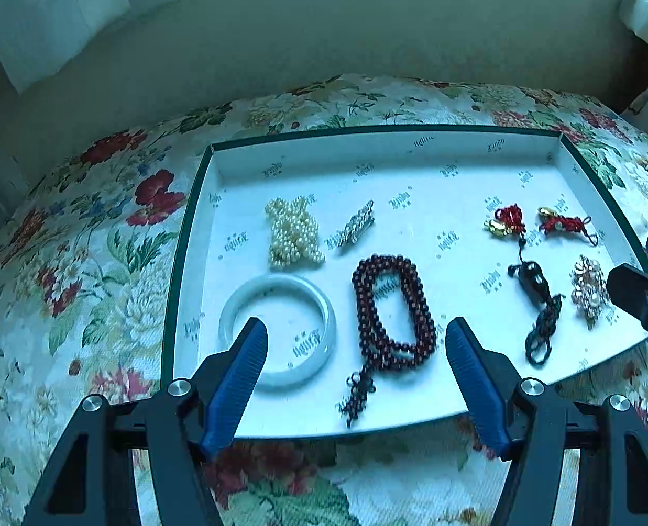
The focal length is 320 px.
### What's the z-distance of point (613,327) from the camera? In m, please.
~0.165 meters

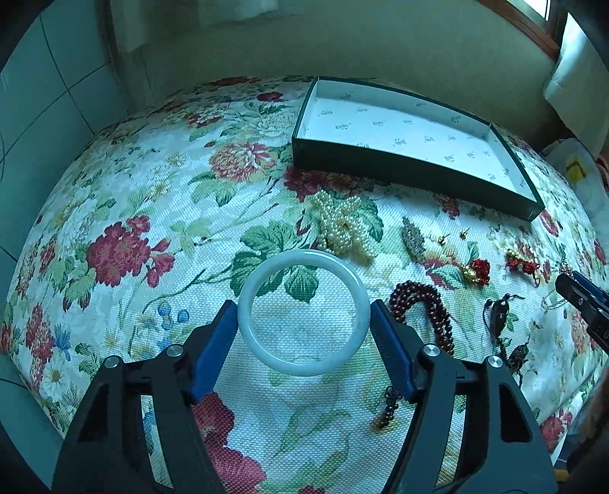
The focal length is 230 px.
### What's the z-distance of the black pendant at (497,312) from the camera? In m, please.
~0.140 meters

